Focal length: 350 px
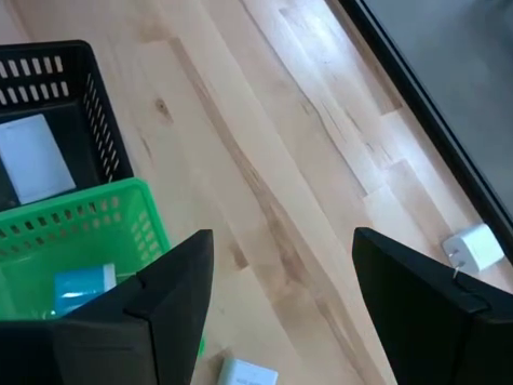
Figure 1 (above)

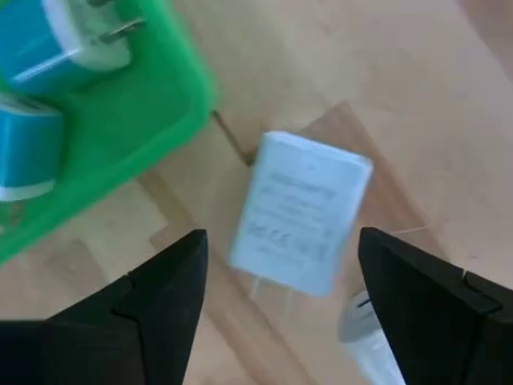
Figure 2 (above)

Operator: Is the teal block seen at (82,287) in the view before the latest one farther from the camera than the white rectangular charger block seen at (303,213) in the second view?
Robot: Yes.
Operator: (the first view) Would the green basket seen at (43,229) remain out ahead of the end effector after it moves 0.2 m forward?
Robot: No.
